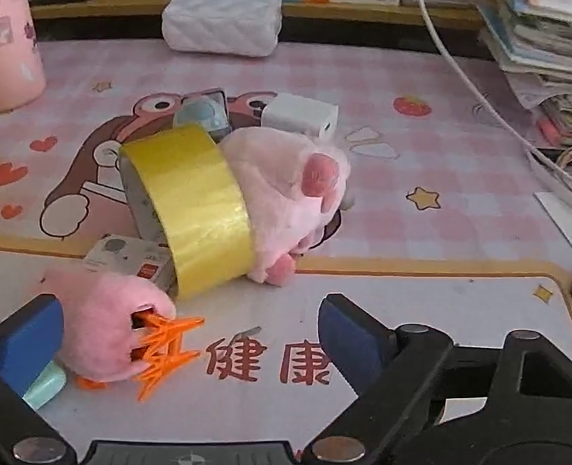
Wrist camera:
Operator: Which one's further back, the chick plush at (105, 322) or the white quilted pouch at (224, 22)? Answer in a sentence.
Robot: It would be the white quilted pouch.
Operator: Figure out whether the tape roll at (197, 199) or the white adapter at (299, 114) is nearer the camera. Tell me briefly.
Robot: The tape roll.
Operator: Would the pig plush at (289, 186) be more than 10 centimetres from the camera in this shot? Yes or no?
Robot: yes
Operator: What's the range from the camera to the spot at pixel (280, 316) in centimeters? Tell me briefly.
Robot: Roughly 27.7 centimetres from the viewpoint.
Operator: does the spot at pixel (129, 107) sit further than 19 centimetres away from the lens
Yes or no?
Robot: yes
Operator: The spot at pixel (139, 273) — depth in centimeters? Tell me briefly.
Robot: Around 26.5 centimetres.
